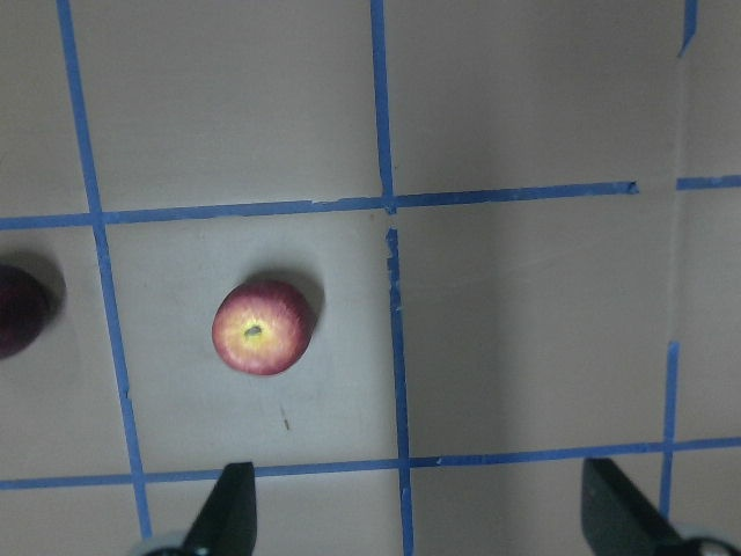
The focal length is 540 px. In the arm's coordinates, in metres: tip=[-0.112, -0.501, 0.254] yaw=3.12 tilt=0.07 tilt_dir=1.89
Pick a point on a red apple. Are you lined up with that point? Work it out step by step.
Red apple: pixel (263, 321)
Going straight down, the gripper lands at: (381, 283)
Gap right in the picture ≈ -0.091 m
Gap up in the picture ≈ -0.015 m
Picture right, in the arm's axes = (cos(yaw), sin(yaw)) = (cos(3.12), sin(3.12)) = (-1.000, 0.022)
Picture up, in the arm's axes = (-sin(yaw), cos(yaw)) = (-0.022, -1.000)
Move = gap right × picture right + gap up × picture up = -0.091 × (-1.000, 0.022) + (-0.015) × (-0.022, -1.000) = (0.091, 0.013) m
Goal = tip + move = (-0.112, -0.501) + (0.091, 0.013) = (-0.021, -0.488) m
Distance to move = √(0.091² + 0.013²) = 0.092 m
Lined up (within 0.02 m)? 0.092 ≥ 0.02, so no
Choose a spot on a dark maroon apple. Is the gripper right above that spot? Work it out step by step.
Dark maroon apple: pixel (24, 301)
Going straight down, the gripper lands at: (381, 283)
Gap right in the picture ≈ -0.280 m
Gap up in the picture ≈ 0.000 m
Picture right, in the arm's axes = (cos(yaw), sin(yaw)) = (cos(3.12), sin(3.12)) = (-1.000, 0.022)
Picture up, in the arm's axes = (-sin(yaw), cos(yaw)) = (-0.022, -1.000)
Move = gap right × picture right + gap up × picture up = -0.280 × (-1.000, 0.022) + 0.000 × (-0.022, -1.000) = (0.280, -0.006) m
Goal = tip + move = (-0.112, -0.501) + (0.280, -0.006) = (0.168, -0.507) m
Distance to move = √(0.280² + (-0.006)²) = 0.280 m
Lined up (within 0.02 m)? 0.280 ≥ 0.02, so no
